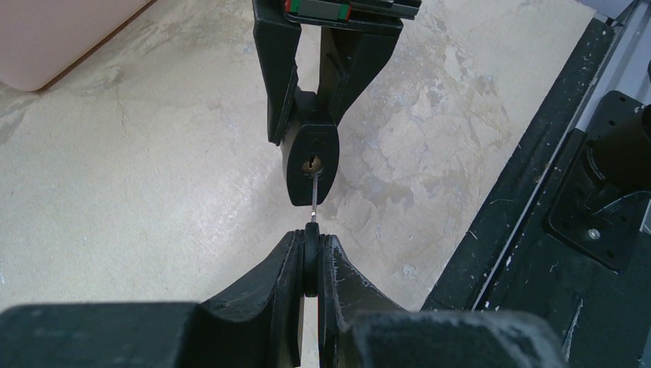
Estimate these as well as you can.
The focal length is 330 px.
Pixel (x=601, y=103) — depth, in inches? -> About 13.8 inches
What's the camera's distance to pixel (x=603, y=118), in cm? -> About 34.1 centimeters
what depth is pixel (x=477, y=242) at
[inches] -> About 11.1 inches
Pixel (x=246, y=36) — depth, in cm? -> About 35.7 centimeters
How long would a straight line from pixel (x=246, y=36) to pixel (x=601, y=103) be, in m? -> About 0.391 meters
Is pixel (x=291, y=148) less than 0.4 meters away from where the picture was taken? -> Yes
